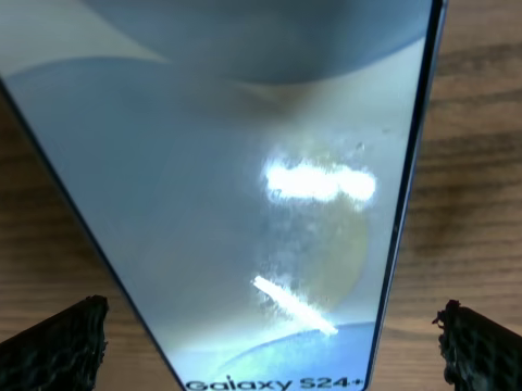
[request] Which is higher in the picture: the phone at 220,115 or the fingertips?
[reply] the phone at 220,115
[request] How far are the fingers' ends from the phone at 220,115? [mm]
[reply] 59
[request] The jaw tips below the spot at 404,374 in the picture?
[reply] no
